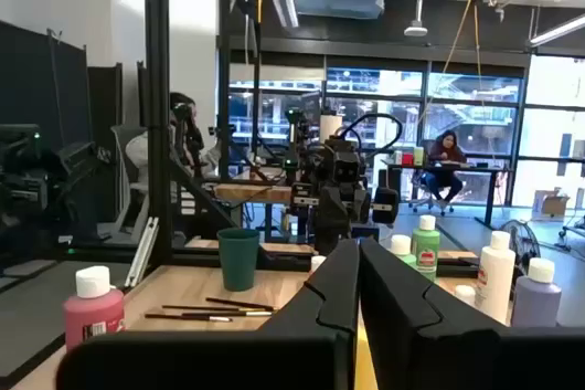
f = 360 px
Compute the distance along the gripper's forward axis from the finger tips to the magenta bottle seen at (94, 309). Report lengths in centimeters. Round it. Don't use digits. Eighteen centimetres.
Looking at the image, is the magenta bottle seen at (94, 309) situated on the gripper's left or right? Left.
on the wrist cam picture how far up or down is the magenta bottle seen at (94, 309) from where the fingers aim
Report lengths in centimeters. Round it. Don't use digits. Down: sixteen centimetres.
